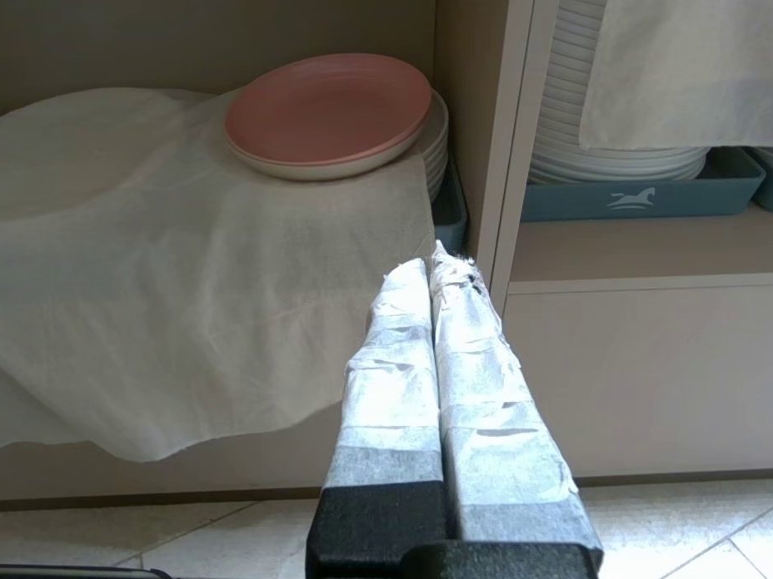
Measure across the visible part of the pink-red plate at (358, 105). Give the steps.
True size ≈ 19.1 cm
Opposite edges: (225, 123), (431, 96)
Apparent size = √((431 - 225)² + (123 - 96)²) = 208 px
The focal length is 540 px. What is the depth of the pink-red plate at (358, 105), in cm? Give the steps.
Distance = focal length × true size / apparent size = 540 × 19.1 / 208 = 49.6 cm
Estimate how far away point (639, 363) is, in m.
0.54
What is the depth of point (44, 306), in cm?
46.0
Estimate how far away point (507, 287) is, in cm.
46.2
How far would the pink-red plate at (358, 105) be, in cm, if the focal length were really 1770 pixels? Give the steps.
Distance = focal length × true size / apparent size = 1770 × 19.1 / 208 = 162.5 cm
